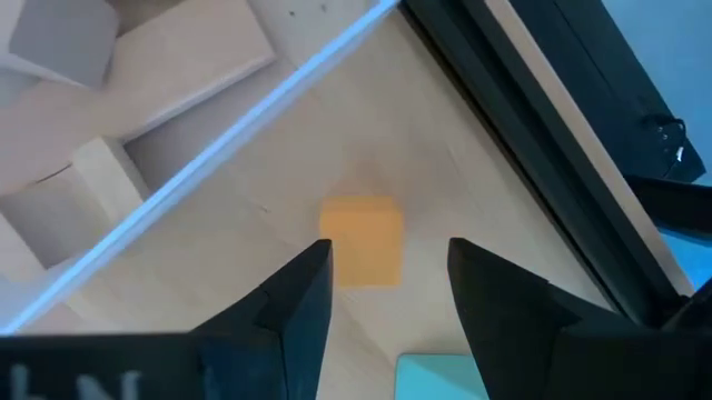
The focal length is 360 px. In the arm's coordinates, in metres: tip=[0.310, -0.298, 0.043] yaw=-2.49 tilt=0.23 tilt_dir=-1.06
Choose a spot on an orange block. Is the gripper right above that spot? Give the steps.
Orange block: at (362, 240)
Where the gripper would land: (378, 240)
Gap right in the image ≈ -0.006 m
Gap up in the image ≈ 0.000 m
Image right, in the arm's axes = (cos(yaw), sin(yaw)) = (cos(-2.49), sin(-2.49)) = (-0.795, -0.606)
Image up, in the arm's axes = (-sin(yaw), cos(yaw)) = (0.606, -0.795)
Move = gap right * image right + gap up * image up = -0.006 * (-0.795, -0.606) + 0.000 * (0.606, -0.795) = (0.005, 0.004) m
Goal = tip + move = (0.310, -0.298) + (0.005, 0.004) = (0.315, -0.294) m
Distance to move = sqrt(0.005^2 + 0.004^2) = 0.006 m
Lined up (within 0.02 m)? 0.006 < 0.02, so yes
